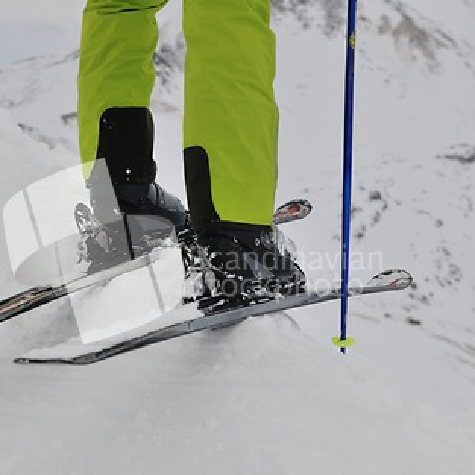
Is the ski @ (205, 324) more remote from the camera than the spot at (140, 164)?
no
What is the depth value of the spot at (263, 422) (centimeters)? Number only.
217.2
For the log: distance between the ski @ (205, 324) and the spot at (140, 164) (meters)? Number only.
0.810
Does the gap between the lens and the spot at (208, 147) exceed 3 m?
no
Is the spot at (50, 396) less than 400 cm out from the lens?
yes
